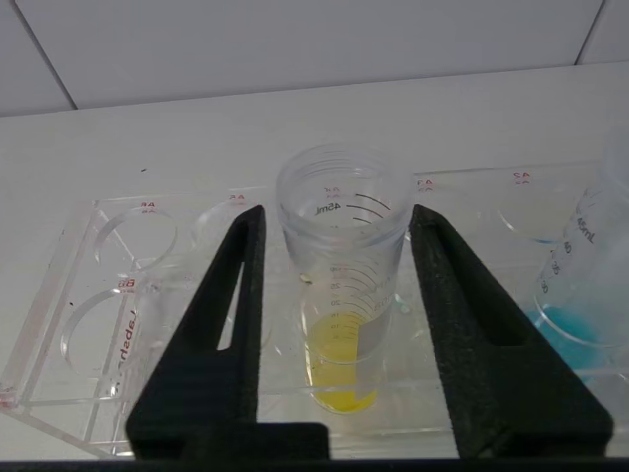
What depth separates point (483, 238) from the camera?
0.239 metres

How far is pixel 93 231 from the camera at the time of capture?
26.0 cm

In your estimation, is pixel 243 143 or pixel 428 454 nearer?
pixel 428 454

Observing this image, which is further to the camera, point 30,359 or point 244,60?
point 244,60

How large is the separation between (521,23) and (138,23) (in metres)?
0.275

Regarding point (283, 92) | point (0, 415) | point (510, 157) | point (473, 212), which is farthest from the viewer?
point (283, 92)

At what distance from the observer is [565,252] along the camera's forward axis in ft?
0.398

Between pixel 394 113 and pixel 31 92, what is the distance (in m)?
0.287

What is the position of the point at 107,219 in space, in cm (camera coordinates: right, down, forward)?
(-13.2, -1.0, 26.5)

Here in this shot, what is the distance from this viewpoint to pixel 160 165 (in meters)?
0.292

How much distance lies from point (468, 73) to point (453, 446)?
278 mm

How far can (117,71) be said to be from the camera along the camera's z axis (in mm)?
319

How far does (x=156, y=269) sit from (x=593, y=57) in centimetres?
36.0

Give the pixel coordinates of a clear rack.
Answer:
(86, 314)

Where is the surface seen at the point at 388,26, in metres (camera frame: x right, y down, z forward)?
(0.053, -0.151, 0.303)

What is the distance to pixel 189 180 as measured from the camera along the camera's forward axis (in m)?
0.282

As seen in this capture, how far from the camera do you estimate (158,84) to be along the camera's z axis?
330 millimetres

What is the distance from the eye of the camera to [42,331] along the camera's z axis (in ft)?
0.720
